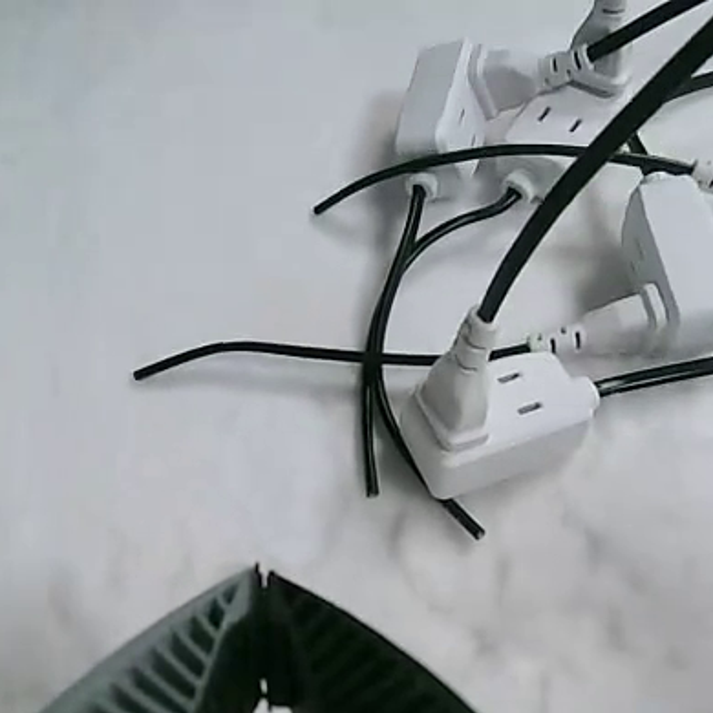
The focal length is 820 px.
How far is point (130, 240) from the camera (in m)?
0.301
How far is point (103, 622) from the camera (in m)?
0.236
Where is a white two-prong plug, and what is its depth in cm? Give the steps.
Pixel: (483, 421)
Edge pixels: (442, 498), (541, 353)
Apparent size = √((541 - 442)² + (498 - 353)²) = 176 px
Physical size ≈ 5.1 cm
Depth = focal length × physical size / apparent size = 820 × 5.1 / 176 = 23.8 cm
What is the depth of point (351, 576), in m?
0.233
